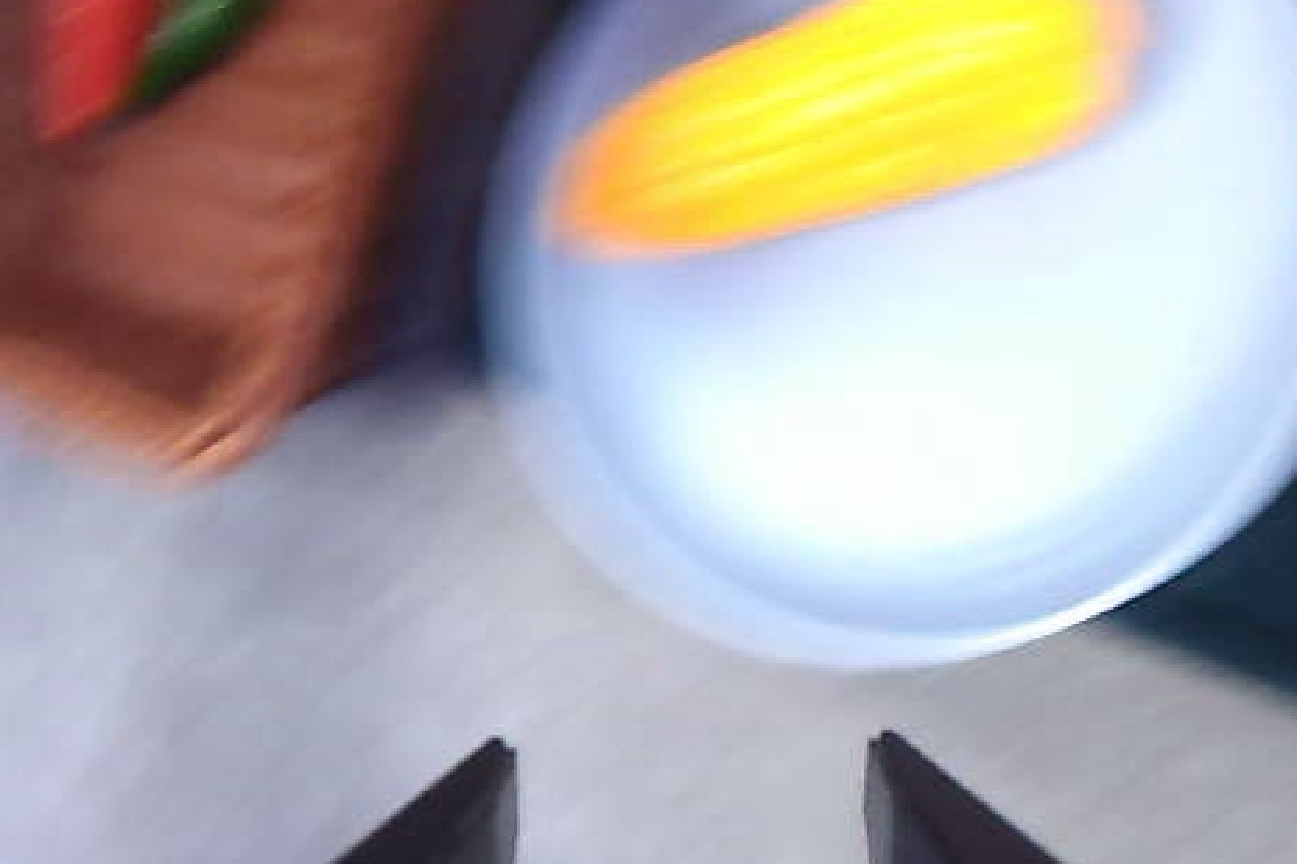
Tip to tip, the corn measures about 147 mm.
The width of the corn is 46 mm.
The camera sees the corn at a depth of 270 mm.
